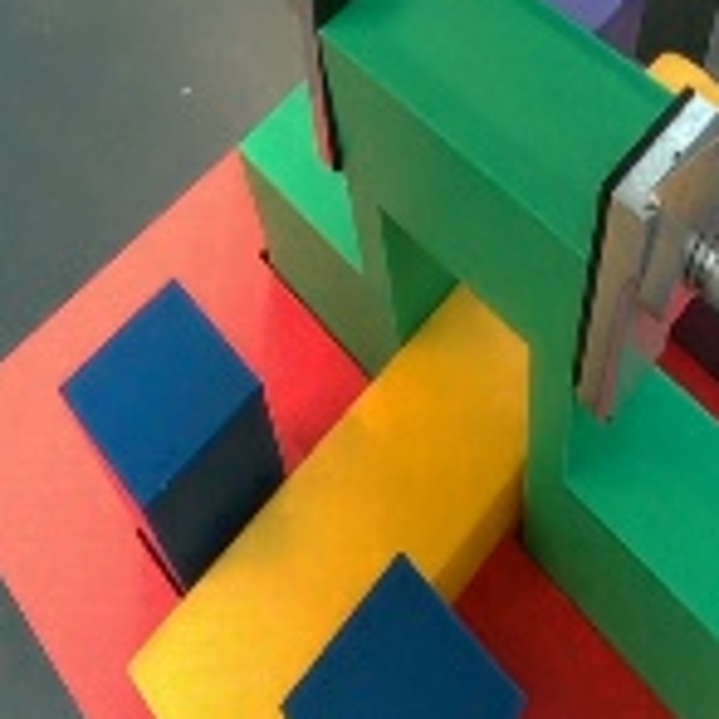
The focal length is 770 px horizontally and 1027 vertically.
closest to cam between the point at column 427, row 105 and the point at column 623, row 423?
The point at column 427, row 105 is nearer.
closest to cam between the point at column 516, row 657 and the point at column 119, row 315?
The point at column 516, row 657 is nearer.
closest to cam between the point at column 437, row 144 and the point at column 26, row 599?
The point at column 437, row 144 is nearer.
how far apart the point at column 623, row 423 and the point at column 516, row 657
Estimated: 5.3 centimetres.
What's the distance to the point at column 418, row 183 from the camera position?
About 14.4 centimetres.
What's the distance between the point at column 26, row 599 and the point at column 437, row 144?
It's about 14.2 centimetres.
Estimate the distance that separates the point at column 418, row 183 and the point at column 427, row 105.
I'd say 1.4 centimetres.
